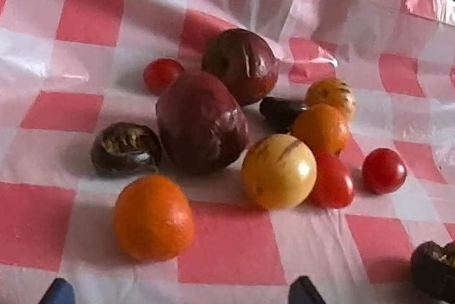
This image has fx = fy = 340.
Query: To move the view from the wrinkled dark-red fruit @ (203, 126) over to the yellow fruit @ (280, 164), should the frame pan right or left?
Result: right
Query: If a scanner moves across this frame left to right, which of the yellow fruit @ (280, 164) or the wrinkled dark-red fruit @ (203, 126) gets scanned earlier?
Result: the wrinkled dark-red fruit
